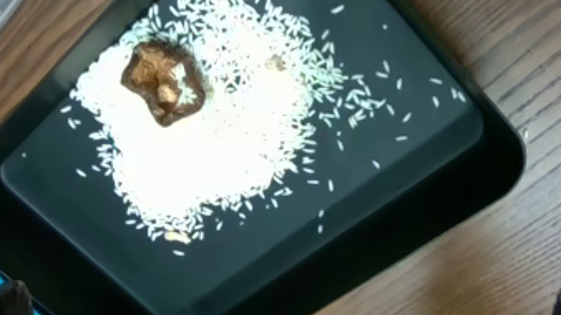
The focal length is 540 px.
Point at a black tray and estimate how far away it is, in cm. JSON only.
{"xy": [163, 314], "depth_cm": 36.0}
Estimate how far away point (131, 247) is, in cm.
34.0
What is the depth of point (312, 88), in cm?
28.2
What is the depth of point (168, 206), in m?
0.323
